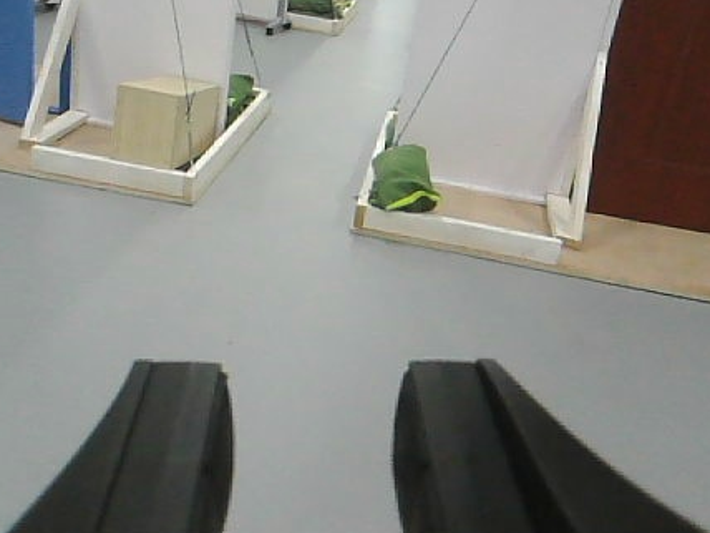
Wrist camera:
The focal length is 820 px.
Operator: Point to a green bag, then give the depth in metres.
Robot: (405,180), 2.57 meters
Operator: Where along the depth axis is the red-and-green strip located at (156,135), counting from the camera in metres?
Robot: not visible
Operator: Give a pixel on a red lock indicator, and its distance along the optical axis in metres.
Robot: not in this picture
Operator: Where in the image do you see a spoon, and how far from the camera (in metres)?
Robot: spoon not visible
